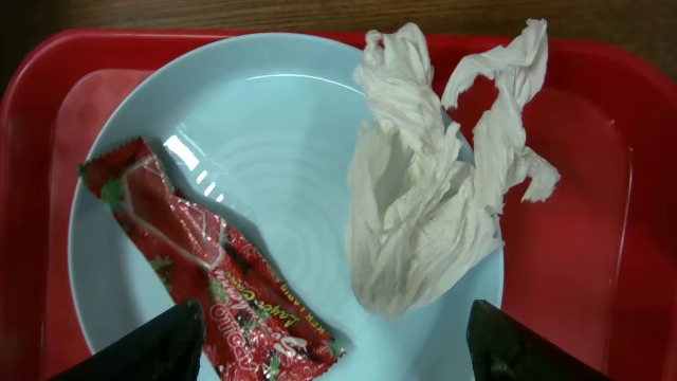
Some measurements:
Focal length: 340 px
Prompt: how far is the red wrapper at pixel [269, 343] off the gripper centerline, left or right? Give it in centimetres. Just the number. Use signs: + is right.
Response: -3

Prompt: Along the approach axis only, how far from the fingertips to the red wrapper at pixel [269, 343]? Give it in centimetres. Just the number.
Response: 4

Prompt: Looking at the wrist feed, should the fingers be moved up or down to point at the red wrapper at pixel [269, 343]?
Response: down

